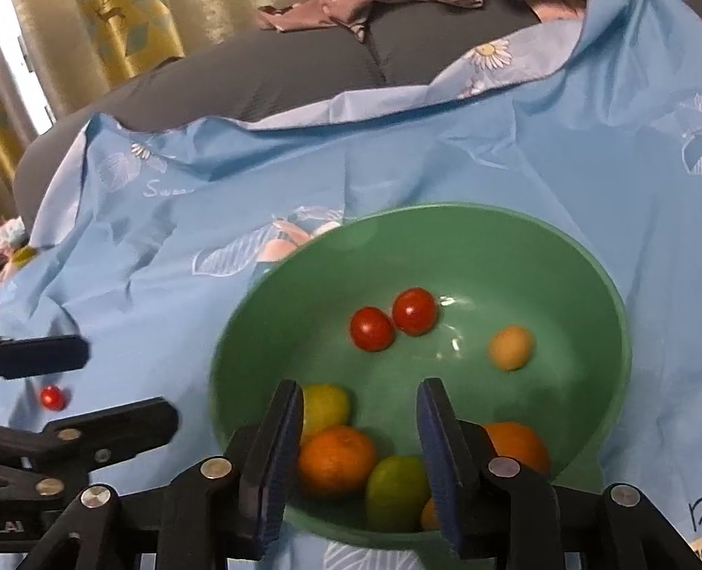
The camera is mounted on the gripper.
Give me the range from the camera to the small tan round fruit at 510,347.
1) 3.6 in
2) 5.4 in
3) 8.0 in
3) 8.0 in
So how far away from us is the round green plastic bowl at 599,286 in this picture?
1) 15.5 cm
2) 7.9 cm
1) 15.5 cm
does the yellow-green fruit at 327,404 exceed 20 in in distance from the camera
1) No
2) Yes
1) No
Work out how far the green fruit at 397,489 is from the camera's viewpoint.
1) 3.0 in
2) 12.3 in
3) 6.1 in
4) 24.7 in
3) 6.1 in
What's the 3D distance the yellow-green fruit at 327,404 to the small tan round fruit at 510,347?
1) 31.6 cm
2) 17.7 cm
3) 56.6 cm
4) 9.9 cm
4) 9.9 cm
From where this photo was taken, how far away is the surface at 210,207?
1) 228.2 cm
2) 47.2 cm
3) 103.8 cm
2) 47.2 cm
